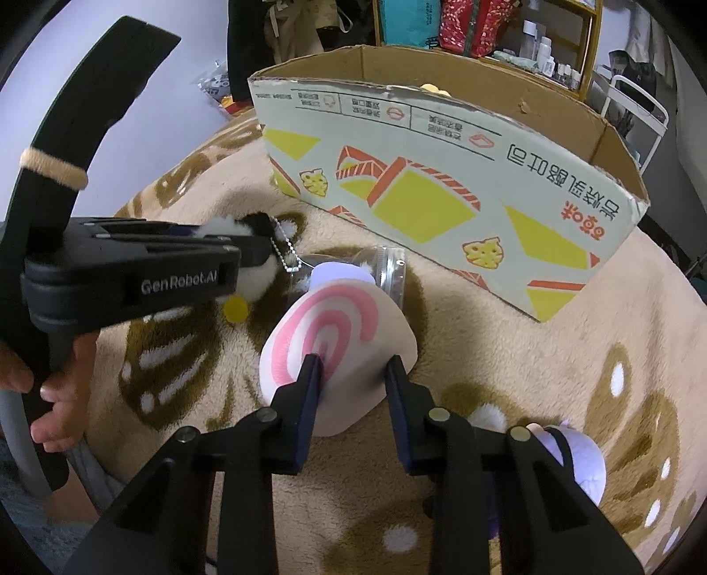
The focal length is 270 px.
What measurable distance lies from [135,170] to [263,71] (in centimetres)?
104.8

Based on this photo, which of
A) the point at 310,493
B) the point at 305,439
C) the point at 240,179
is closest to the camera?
the point at 305,439

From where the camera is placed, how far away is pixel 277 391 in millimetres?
87

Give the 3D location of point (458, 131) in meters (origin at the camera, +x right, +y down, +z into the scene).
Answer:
(0.046, -0.070, 0.096)

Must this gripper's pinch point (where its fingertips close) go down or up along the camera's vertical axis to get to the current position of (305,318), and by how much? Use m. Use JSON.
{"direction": "up", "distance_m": 0.025}

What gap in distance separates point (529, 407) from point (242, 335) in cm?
19.3

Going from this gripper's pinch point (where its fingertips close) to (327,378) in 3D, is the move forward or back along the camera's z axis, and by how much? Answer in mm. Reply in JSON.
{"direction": "back", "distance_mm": 28}

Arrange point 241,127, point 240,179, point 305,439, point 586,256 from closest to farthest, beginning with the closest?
point 305,439 < point 586,256 < point 240,179 < point 241,127

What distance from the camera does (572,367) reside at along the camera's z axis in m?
0.138

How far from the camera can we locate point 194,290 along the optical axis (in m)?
0.079

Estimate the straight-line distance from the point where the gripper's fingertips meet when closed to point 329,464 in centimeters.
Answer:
6.1

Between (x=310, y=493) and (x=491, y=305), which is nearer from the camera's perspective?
(x=310, y=493)

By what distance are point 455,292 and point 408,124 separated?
108mm

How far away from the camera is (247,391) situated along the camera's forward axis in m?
0.157

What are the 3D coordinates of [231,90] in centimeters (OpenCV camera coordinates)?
(-44.2, -74.1, 71.9)

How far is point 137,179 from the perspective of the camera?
0.767 m

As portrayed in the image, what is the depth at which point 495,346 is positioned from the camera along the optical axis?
0.153 meters

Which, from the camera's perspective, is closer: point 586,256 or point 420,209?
point 586,256

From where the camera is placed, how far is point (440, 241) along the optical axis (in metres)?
0.159

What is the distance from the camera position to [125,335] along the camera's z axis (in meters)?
0.180

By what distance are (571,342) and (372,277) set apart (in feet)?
0.500

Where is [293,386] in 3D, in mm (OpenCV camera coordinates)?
(-21, 32, 89)

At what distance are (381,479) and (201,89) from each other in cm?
120.0

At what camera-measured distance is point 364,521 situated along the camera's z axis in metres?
0.114

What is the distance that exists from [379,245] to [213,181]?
8.28 inches

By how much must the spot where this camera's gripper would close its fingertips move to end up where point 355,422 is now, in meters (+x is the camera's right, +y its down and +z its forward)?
(0.001, 0.036, 0.013)

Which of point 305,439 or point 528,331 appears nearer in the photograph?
point 305,439
